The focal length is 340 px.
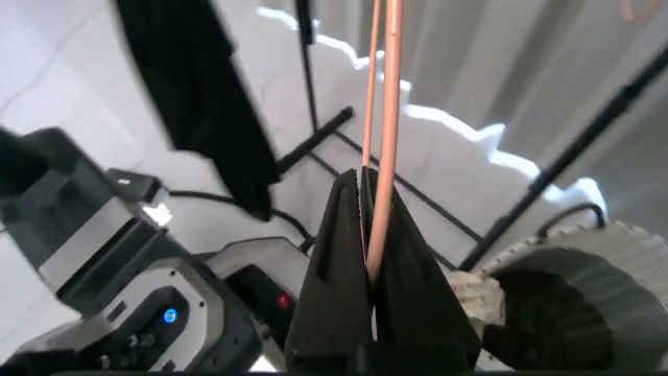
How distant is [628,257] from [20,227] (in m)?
1.128

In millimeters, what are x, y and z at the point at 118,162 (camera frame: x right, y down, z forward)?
(-813, -93, 1286)

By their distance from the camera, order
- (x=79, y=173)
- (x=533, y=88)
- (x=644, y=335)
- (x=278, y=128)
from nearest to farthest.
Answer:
(x=79, y=173)
(x=644, y=335)
(x=533, y=88)
(x=278, y=128)

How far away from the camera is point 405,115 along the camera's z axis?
1.384 m

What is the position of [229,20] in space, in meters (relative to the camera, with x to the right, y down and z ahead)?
(-0.522, -0.855, 1.729)

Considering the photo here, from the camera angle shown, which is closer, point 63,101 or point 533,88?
point 533,88

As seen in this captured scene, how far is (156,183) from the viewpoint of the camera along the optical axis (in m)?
1.216

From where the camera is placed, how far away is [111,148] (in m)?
1.319

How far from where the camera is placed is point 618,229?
67.2 centimetres

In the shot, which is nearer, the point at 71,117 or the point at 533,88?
the point at 533,88

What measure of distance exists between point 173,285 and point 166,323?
0.161 feet

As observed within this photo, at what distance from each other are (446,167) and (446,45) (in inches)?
17.04

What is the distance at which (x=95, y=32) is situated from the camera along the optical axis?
165.7cm

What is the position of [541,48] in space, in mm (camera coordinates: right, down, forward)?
(603, -395, 956)

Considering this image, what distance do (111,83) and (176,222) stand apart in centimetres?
80.3

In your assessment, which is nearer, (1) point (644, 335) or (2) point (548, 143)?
(1) point (644, 335)

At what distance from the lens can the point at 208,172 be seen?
1.270m

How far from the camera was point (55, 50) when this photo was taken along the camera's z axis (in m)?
1.604

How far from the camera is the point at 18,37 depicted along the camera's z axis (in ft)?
5.460

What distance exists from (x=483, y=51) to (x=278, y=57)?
91.0 centimetres

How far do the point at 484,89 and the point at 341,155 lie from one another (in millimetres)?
562

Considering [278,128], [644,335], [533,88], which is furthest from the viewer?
[278,128]

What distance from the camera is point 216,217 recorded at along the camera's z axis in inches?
46.25
